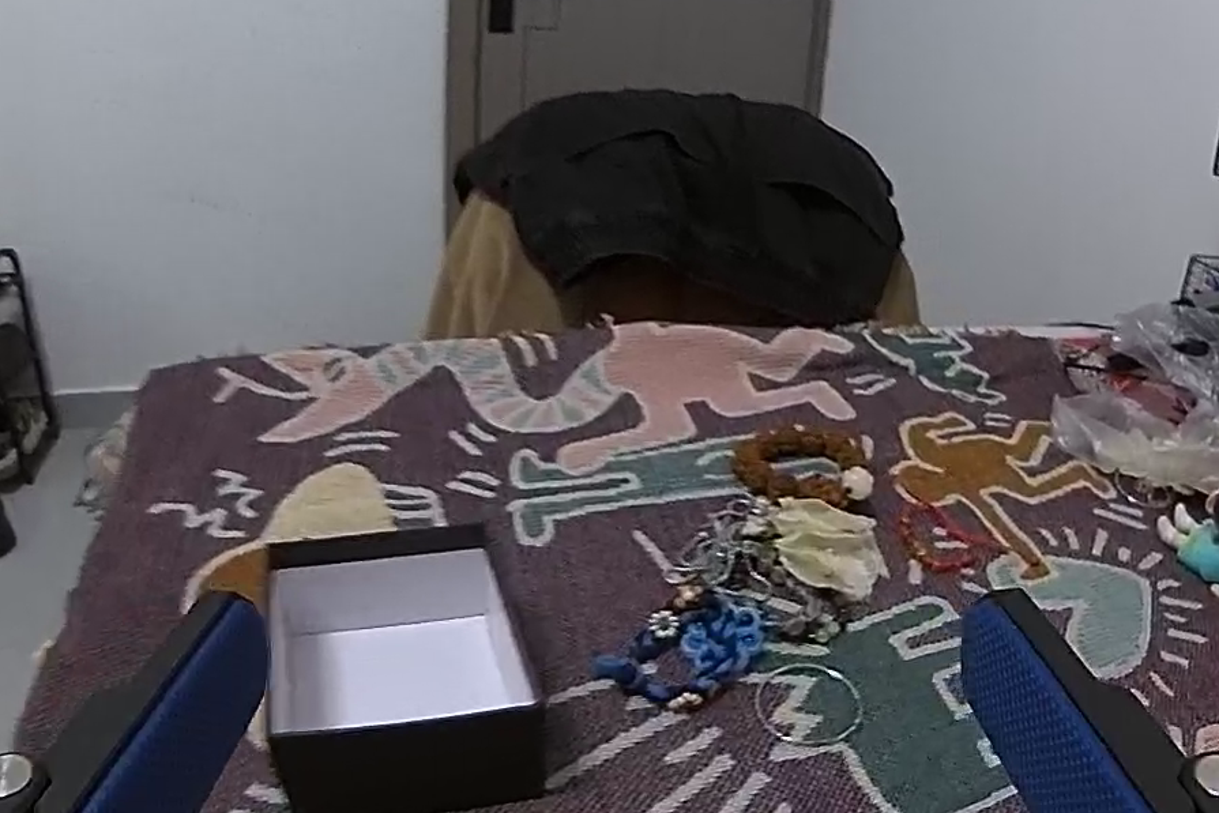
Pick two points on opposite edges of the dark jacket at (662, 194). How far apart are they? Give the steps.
True size ≈ 49.4 cm
Edges: (458, 167), (899, 227)
Size in pixels = √((899 − 458)² + (227 − 167)²) = 445 px
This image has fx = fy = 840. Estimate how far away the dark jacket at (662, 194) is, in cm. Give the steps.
Distance = focal length × true size ÷ size in pixels = 840 × 49.4 ÷ 445 = 93.2 cm
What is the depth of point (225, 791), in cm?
28.6
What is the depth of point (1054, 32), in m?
1.16
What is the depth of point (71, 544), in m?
1.43
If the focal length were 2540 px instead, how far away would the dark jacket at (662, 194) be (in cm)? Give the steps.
Distance = focal length × true size ÷ size in pixels = 2540 × 49.4 ÷ 445 = 282.0 cm
